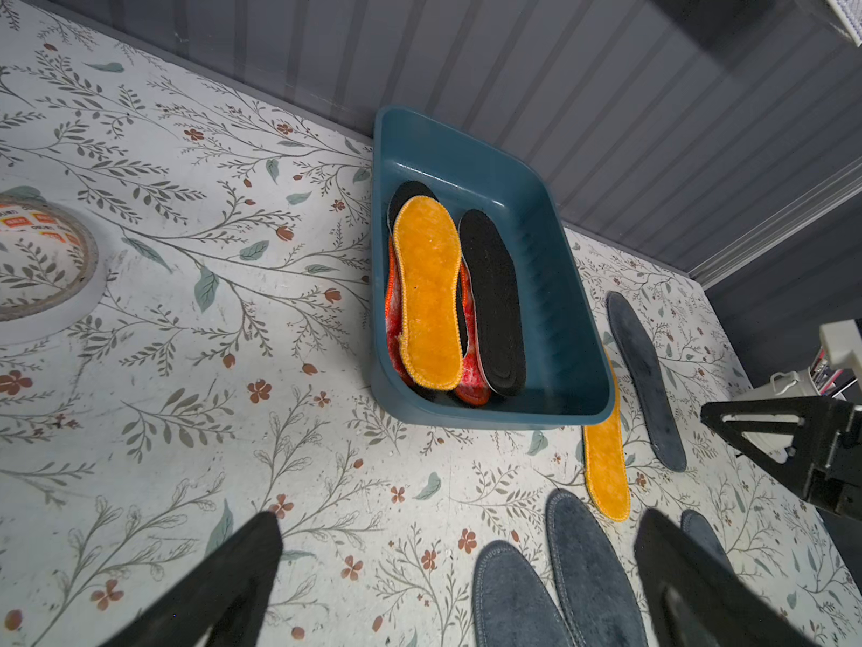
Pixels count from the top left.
Question: In end-effector terms, how much left/right and up/down until the tool tip points at the tape roll?
Answer: Left: 284 millimeters and up: 14 millimeters.

Question: Give me the range from the camera to the black insole at (487, 259).
Answer: Around 430 millimeters.

Question: How far do I need to slide sideways to line up with the orange insole at (426, 241)?
Answer: Left: 31 millimeters.

Question: gripper to the black insole at (487, 259): go left or go right?
Answer: Right.

